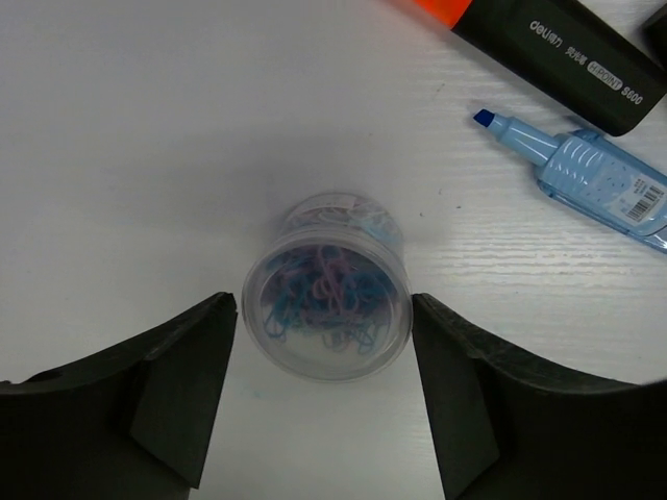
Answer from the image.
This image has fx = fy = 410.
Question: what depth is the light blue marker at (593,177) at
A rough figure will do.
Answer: Close to 6 in.

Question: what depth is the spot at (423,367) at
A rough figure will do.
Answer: Close to 5 in.

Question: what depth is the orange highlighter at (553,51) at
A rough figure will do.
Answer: Close to 5 in.

